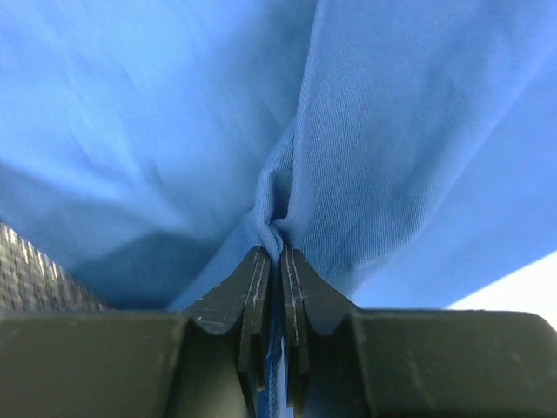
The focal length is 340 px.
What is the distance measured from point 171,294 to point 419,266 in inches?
5.83

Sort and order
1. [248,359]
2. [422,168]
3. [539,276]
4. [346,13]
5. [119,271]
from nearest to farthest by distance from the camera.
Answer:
[248,359], [346,13], [422,168], [119,271], [539,276]

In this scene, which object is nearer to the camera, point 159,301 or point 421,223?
point 421,223

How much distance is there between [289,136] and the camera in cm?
14.9

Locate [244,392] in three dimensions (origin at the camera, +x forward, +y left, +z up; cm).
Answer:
(7.0, 0.7, -3.8)

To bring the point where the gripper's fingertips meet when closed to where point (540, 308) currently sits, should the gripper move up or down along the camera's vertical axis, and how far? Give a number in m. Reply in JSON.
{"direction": "down", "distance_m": 0.053}

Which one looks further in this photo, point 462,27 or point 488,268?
point 488,268

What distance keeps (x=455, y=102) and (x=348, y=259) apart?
0.085m

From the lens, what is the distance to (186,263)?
0.196 m

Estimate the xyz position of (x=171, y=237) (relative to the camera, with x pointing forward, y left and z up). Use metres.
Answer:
(0.187, 0.057, -0.016)

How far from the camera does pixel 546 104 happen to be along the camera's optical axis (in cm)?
16.0

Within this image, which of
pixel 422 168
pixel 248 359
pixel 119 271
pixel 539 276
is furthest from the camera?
pixel 539 276

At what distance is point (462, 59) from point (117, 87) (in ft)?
0.490

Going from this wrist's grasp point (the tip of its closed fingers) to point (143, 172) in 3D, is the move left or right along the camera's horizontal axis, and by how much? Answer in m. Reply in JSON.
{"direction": "left", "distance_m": 0.063}

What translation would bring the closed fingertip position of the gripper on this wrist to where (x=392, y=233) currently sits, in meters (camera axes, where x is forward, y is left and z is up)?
(0.010, -0.057, 0.007)

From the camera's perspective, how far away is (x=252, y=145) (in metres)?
0.166

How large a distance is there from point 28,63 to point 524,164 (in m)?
0.237

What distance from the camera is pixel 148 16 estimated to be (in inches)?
5.31

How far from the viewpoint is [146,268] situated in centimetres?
19.6

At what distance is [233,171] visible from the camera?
172mm

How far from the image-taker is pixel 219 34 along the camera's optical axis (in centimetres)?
14.0

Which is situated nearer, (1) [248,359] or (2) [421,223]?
(1) [248,359]

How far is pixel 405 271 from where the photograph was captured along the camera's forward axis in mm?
197

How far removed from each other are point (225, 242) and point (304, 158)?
0.234 ft

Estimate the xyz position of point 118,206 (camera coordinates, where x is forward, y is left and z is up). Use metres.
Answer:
(0.175, 0.081, 0.001)

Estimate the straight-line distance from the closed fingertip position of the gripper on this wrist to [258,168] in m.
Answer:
0.045

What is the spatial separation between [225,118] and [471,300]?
0.634 feet
